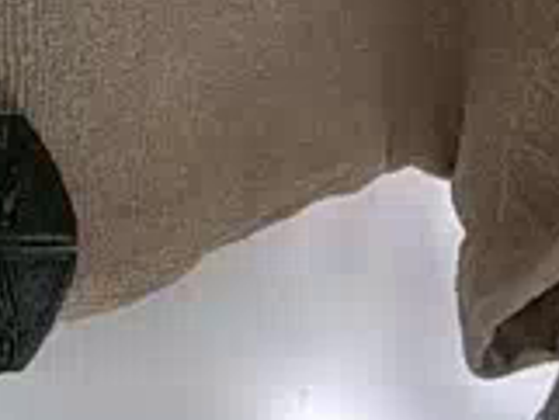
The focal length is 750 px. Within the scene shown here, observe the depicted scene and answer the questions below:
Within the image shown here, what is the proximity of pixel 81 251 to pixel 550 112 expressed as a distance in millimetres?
144

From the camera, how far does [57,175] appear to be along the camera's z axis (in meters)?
0.194

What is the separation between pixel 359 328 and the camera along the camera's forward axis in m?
0.414

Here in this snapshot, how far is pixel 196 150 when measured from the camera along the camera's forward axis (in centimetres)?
24.5

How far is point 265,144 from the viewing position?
0.266 meters

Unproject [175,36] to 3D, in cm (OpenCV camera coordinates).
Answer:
(-3.0, -5.1, 22.8)

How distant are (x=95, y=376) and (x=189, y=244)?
0.178 ft

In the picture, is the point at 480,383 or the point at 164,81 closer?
the point at 164,81

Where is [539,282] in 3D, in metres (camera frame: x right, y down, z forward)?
(0.080, 0.022, 0.225)

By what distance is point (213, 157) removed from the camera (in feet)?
0.824

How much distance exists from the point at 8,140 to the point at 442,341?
0.419 metres

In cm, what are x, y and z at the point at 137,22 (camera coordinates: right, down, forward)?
(-4.0, -5.3, 21.7)

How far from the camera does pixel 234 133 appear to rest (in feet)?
0.838

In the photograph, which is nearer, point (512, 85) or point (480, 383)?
point (512, 85)

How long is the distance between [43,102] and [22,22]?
0.021 m

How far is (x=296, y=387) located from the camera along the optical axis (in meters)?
0.371

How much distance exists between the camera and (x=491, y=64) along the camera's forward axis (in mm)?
238

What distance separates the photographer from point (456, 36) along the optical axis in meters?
0.254

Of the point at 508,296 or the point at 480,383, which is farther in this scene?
the point at 480,383

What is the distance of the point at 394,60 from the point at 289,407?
18.7 centimetres

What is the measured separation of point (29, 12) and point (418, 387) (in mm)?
404
